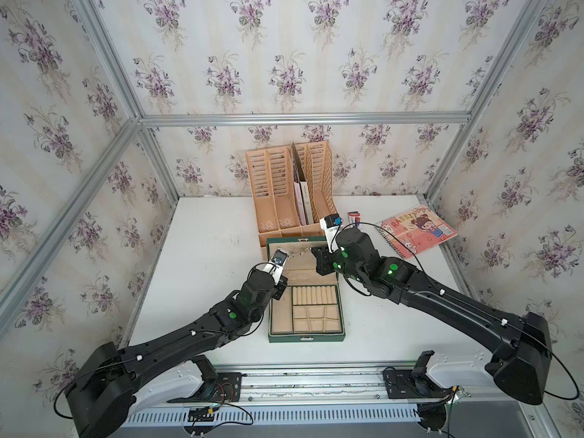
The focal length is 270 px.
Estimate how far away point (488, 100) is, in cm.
90.8
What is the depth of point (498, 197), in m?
0.90
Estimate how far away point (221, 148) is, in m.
1.09
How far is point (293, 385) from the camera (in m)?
0.76
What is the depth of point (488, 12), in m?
0.76
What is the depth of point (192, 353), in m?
0.52
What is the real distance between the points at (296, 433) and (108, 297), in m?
0.68
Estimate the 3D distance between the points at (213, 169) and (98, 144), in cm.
43.5
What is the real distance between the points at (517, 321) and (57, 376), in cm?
97.9
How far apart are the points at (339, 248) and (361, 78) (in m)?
0.64
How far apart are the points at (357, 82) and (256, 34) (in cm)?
35.8
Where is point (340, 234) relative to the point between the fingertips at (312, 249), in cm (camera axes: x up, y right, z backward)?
5.2, 5.0, 17.4
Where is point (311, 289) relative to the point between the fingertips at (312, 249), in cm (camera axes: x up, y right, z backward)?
-14.6, 0.6, -12.7
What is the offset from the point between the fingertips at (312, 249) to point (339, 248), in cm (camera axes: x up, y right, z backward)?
2.4, 4.5, 19.1
